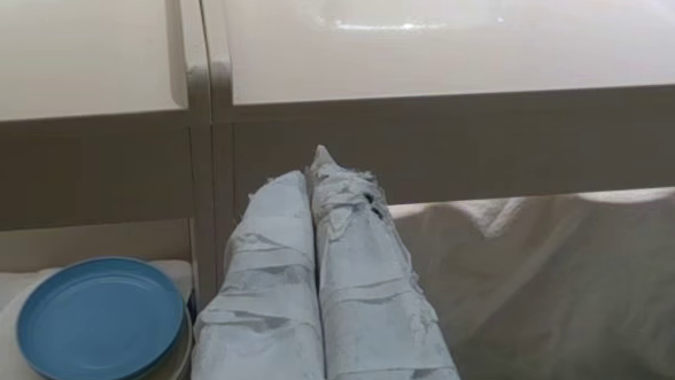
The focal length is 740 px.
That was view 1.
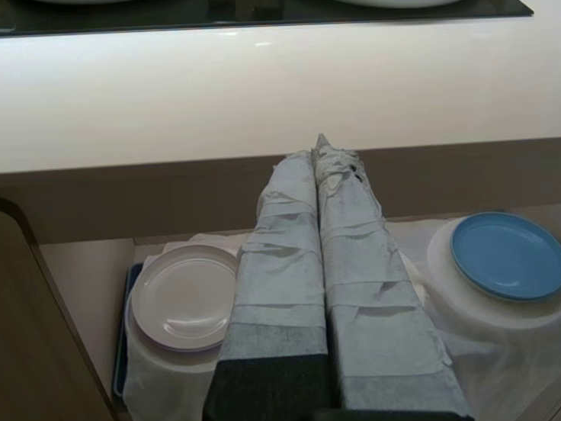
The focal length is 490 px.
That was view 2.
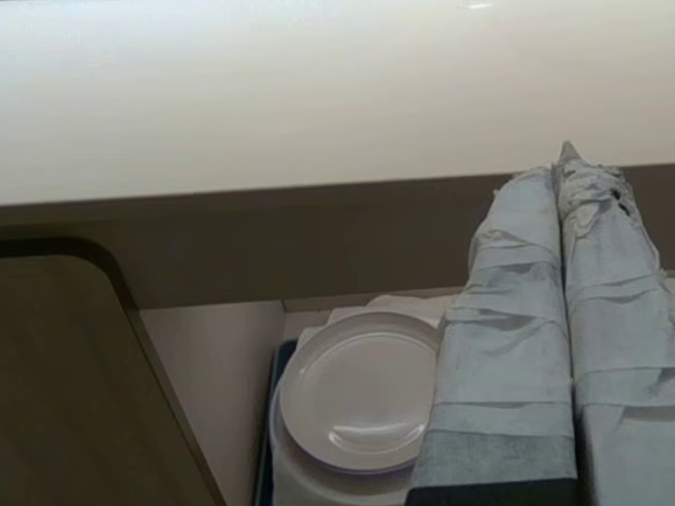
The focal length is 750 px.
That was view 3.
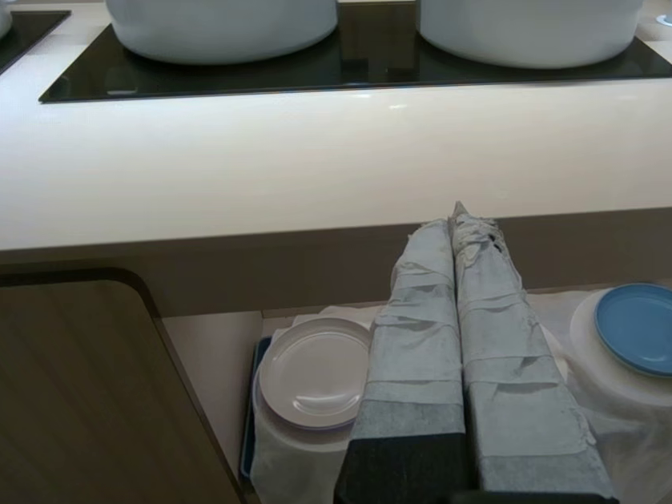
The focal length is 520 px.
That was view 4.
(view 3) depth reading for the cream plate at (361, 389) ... 32.4 in
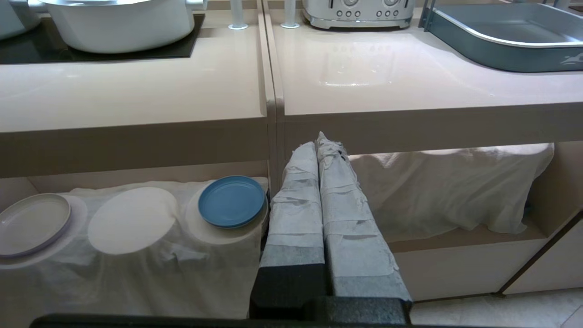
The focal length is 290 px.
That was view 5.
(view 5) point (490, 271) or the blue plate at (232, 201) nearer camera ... the blue plate at (232, 201)
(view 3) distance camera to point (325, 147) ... 18.1 in
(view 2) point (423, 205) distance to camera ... 19.5 in
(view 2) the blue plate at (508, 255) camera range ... 34.5 in
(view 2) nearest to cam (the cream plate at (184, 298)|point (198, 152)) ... point (198, 152)
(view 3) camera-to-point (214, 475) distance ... 26.6 in
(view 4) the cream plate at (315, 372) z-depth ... 32.0 in
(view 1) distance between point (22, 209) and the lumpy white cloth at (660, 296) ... 27.7 in
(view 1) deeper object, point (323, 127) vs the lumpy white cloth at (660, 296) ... the lumpy white cloth at (660, 296)
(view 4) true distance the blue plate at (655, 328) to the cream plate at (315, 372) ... 22.3 in
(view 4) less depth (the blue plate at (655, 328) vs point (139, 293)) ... point (139, 293)
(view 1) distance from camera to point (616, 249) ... 32.3 in
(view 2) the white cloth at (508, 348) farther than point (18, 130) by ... 13.8 in
